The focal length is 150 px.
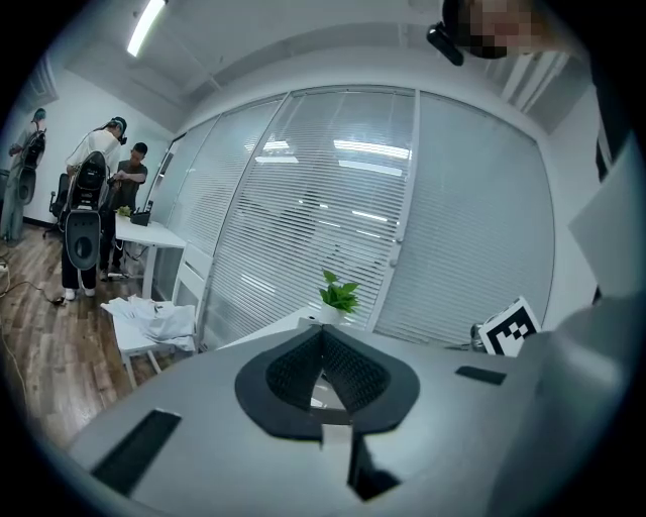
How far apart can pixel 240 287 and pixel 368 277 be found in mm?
757

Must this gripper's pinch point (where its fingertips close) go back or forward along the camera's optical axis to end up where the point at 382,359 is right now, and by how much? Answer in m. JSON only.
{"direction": "back", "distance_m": 0.046}

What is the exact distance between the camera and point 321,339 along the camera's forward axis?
0.325 feet

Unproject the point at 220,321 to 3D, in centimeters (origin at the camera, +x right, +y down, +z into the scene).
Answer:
(-71.2, 47.0, 91.1)

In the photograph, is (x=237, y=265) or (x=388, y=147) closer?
(x=388, y=147)

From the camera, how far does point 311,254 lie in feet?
2.496

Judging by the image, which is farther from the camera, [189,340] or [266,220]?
[266,220]

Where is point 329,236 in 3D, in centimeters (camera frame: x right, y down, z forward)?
(3.9, -9.1, 74.3)

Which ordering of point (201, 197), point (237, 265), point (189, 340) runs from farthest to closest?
point (201, 197), point (237, 265), point (189, 340)

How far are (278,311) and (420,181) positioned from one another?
1007mm

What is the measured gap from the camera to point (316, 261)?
750 millimetres

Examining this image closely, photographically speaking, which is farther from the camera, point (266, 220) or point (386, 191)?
point (266, 220)

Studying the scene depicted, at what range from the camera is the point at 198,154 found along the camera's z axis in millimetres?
1298

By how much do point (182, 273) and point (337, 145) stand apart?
1220mm

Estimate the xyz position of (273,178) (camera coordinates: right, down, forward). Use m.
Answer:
(-0.312, -0.496, 0.896)

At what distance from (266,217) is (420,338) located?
40.59 inches

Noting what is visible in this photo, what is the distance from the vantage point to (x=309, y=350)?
0.290ft

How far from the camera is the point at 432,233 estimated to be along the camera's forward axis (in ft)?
1.984

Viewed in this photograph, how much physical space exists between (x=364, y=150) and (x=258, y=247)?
0.827 metres

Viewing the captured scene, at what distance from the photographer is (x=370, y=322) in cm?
63.0

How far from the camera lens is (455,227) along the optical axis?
57.2 centimetres

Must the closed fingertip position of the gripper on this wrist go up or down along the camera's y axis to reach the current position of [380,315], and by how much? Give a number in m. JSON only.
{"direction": "down", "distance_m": 0.220}

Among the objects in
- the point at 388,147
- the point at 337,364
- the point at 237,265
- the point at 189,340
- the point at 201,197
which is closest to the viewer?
the point at 337,364

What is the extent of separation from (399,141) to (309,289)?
37.45 inches

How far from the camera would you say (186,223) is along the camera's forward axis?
3.774 feet

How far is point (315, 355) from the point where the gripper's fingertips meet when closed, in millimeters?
26

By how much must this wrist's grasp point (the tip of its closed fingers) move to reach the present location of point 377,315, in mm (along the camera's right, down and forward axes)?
(237, 214, 517)
